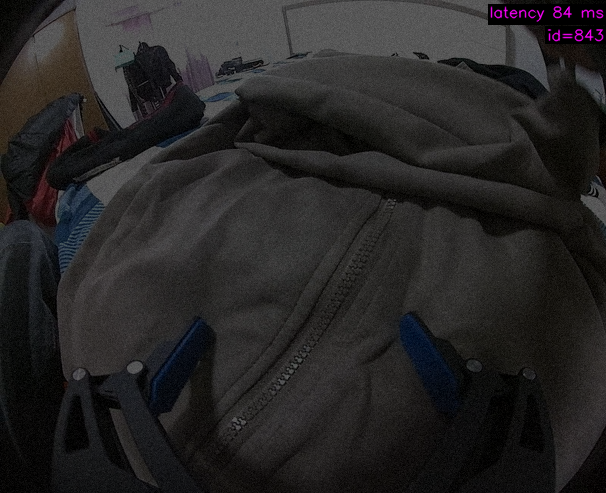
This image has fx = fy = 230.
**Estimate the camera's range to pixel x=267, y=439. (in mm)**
69 mm

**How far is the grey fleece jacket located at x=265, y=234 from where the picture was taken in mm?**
121 mm

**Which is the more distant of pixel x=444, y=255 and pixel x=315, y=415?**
pixel x=444, y=255

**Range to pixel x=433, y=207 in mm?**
120 mm

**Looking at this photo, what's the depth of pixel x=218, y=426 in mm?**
73 mm

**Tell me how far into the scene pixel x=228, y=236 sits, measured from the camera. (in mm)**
120 mm

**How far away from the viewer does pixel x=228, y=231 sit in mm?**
122 mm

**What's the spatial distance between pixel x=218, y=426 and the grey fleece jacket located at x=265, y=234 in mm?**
96 mm

